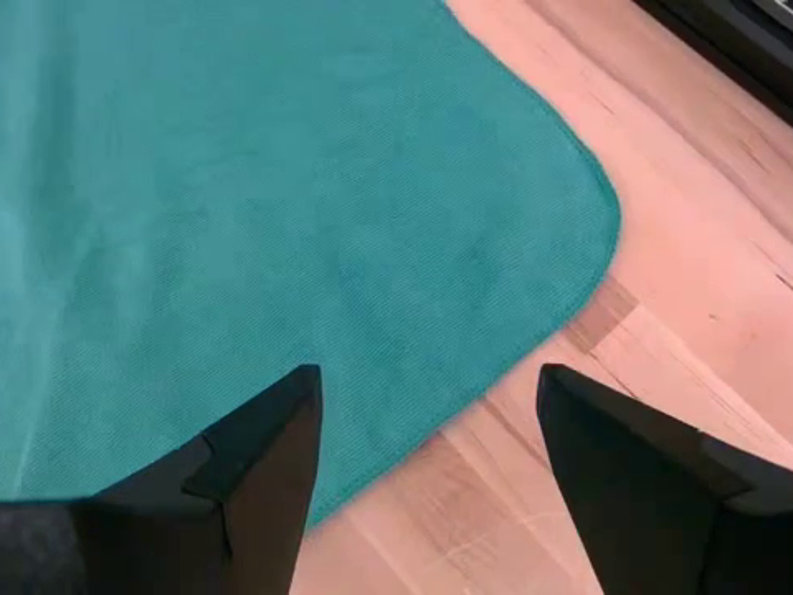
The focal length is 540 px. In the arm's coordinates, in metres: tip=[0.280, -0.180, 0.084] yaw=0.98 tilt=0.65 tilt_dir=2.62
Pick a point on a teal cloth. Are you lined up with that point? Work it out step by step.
Teal cloth: at (205, 192)
Going straight down, the gripper lands at: (432, 420)
Error right in the picture ≈ -0.092 m
Error up in the picture ≈ 0.092 m
Picture right, in the arm's axes = (cos(yaw), sin(yaw)) = (cos(0.98), sin(0.98)) = (0.557, 0.830)
Picture up, in the arm's axes = (-sin(yaw), cos(yaw)) = (-0.830, 0.557)
Move = error right × picture right + error up × picture up = -0.092 × (0.557, 0.830) + 0.092 × (-0.830, 0.557) = (-0.128, -0.025) m
Goal = tip + move = (0.280, -0.180) + (-0.128, -0.025) = (0.152, -0.205) m
Distance to move = √((-0.128)² + (-0.025)²) = 0.130 m
Lined up (within 0.02 m)? 0.130 ≥ 0.02, so no
